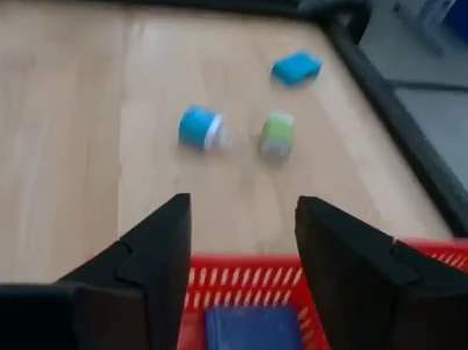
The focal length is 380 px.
### Knock the small green block near column 276, row 134 into the light blue cylinder near column 200, row 127: which way does the light blue cylinder near column 200, row 127 go on camera, left or right?
Left

### For a vector drawn from the light blue cylinder near column 200, row 127 to the small green block near column 276, row 134 in image coordinates, does its horizontal component point left or right?
Right

